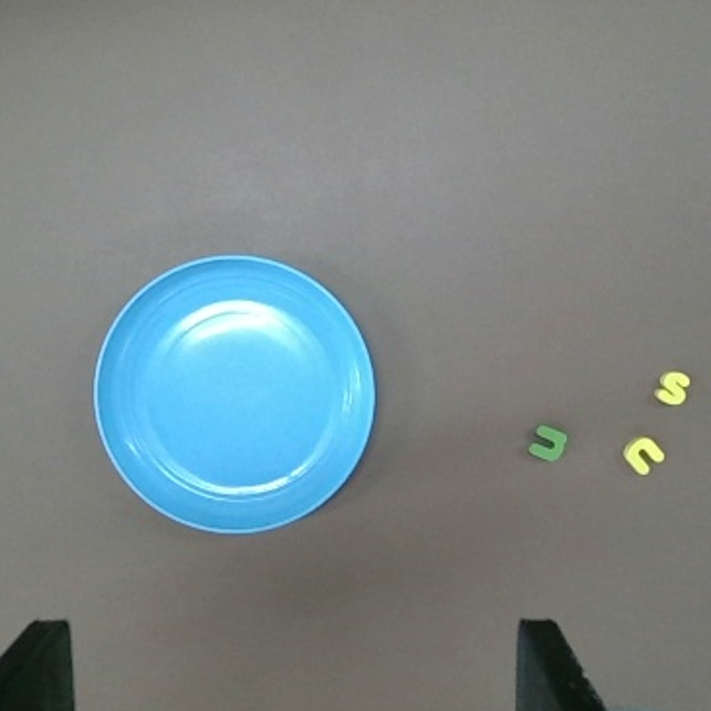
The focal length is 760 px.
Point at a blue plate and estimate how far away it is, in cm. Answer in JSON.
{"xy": [233, 391], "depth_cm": 55.3}
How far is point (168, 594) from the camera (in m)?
0.568
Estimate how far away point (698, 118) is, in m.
0.551
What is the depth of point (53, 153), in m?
0.548
